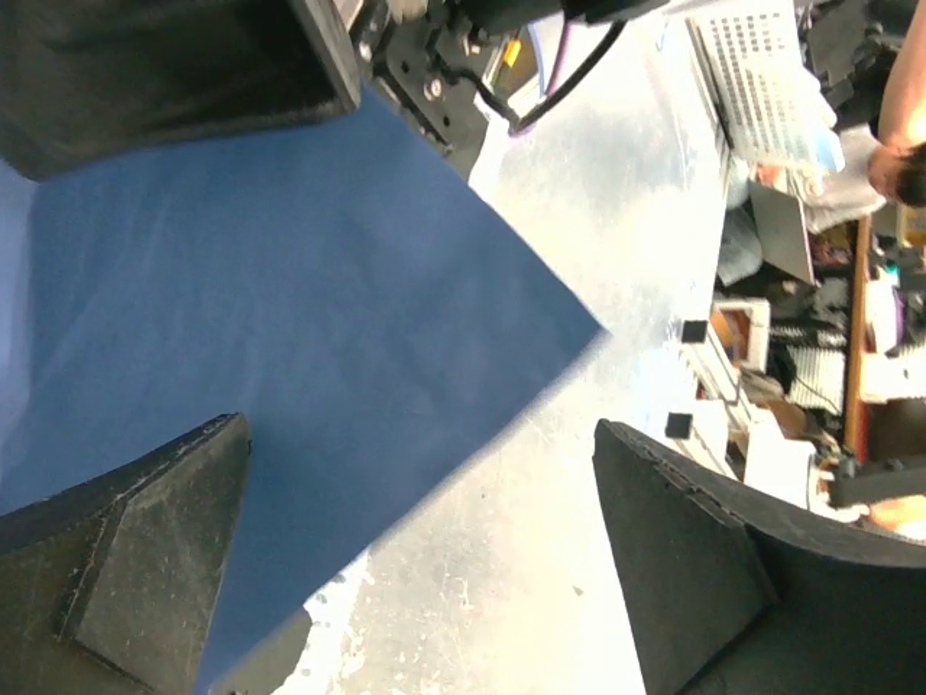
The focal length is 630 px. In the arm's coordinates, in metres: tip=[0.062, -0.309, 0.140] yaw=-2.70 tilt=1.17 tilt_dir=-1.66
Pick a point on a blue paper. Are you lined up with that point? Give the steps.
Blue paper: pixel (70, 326)
Where the gripper would land if it went straight down: (148, 407)
Offset right in the picture ≈ -0.036 m
Offset up in the picture ≈ 0.027 m
Picture right, in the arm's axes = (cos(yaw), sin(yaw)) = (cos(-2.70), sin(-2.70)) = (-0.904, -0.427)
Picture up, in the arm's axes = (-sin(yaw), cos(yaw)) = (0.427, -0.904)
Move = offset right × picture right + offset up × picture up = -0.036 × (-0.904, -0.427) + 0.027 × (0.427, -0.904) = (0.044, -0.009) m
Target = tip + move = (0.062, -0.309) + (0.044, -0.009) = (0.106, -0.318) m
Length of the move = √(0.044² + (-0.009)²) = 0.045 m
Lined up (within 0.02 m)? 0.045 ≥ 0.02, so no
